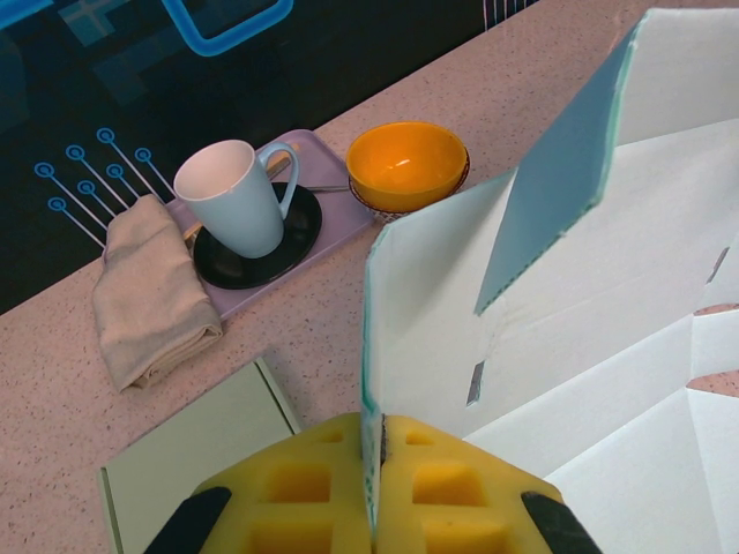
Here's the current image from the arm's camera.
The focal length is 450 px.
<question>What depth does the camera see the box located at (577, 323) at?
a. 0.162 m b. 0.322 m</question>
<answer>a</answer>
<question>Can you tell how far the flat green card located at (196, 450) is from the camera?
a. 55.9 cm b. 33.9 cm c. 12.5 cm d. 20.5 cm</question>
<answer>b</answer>
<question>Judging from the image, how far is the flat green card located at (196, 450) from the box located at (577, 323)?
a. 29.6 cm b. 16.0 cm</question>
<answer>a</answer>
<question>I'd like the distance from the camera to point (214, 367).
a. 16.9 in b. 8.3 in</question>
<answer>a</answer>
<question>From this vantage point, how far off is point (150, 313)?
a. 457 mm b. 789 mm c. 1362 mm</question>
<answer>a</answer>
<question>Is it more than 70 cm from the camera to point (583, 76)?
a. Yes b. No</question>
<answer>b</answer>
